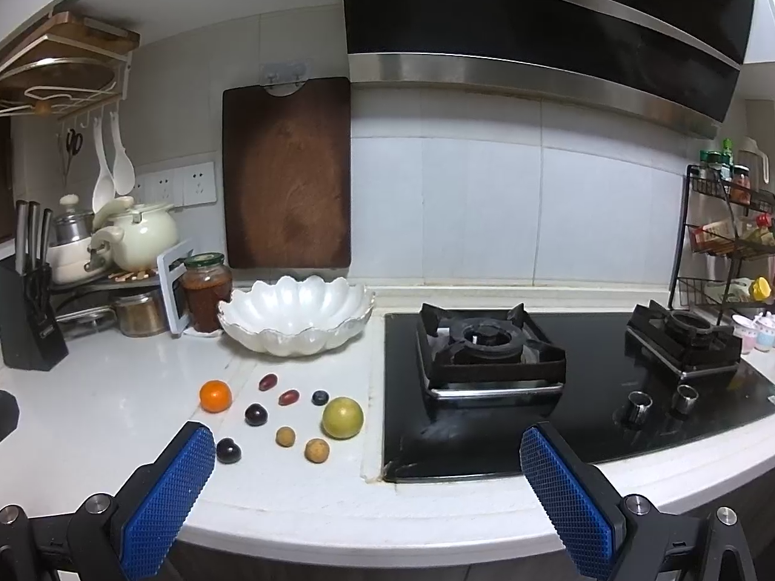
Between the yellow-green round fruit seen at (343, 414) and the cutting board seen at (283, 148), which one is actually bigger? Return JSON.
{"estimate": "cutting board"}
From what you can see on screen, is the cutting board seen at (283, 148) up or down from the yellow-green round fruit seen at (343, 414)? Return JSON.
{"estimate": "up"}
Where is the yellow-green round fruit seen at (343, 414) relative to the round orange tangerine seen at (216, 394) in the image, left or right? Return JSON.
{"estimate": "right"}
